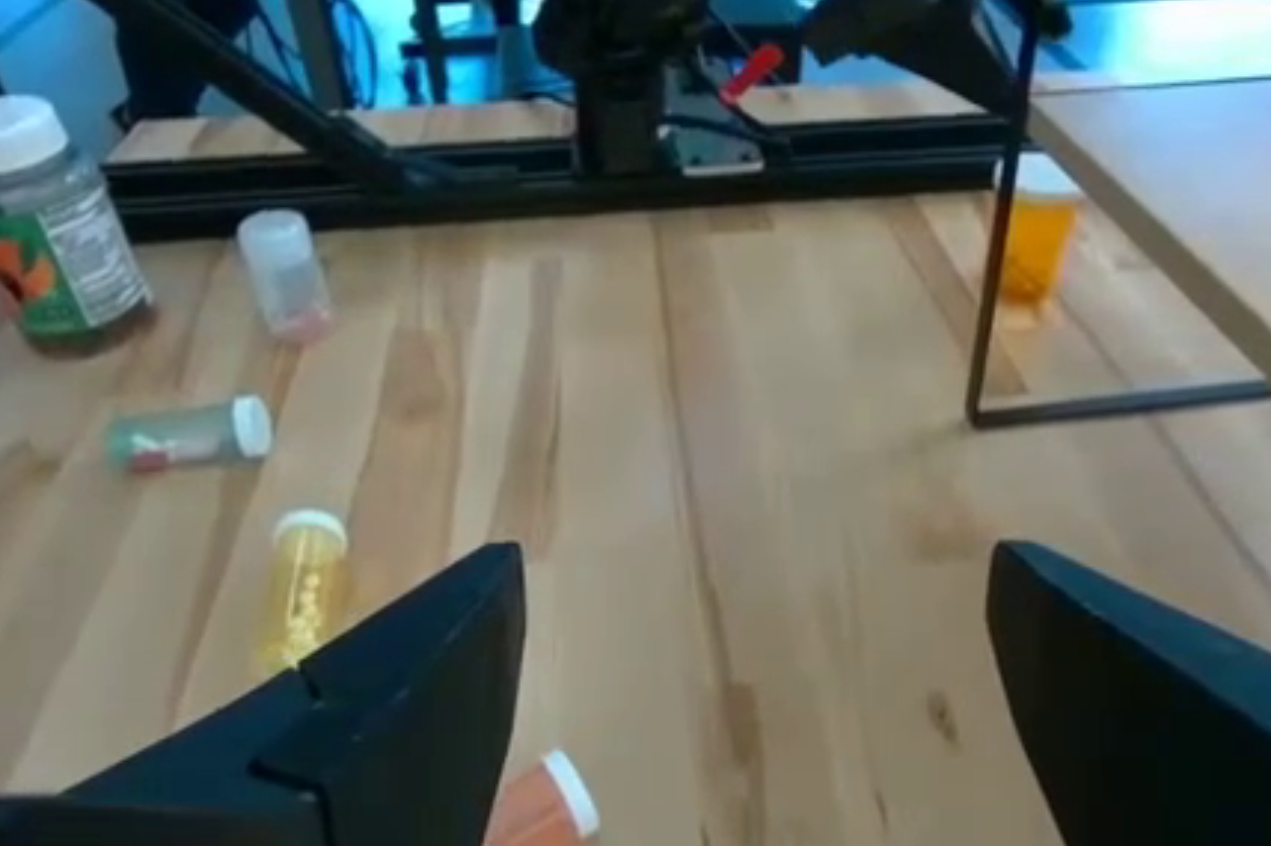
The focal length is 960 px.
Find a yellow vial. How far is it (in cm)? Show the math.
Pixel: (310, 535)
Edge pixels: (273, 591), (343, 599)
Apparent size = √((343 - 273)² + (599 - 591)²) = 70 px
True size ≈ 2.5 cm
Distance = focal length × true size / apparent size = 960 × 2.5 / 70 = 34.3 cm
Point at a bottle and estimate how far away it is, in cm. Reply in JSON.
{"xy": [37, 218], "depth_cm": 43.4}
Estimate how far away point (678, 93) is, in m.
0.599
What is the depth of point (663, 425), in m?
0.433
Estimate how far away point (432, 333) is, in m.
0.491
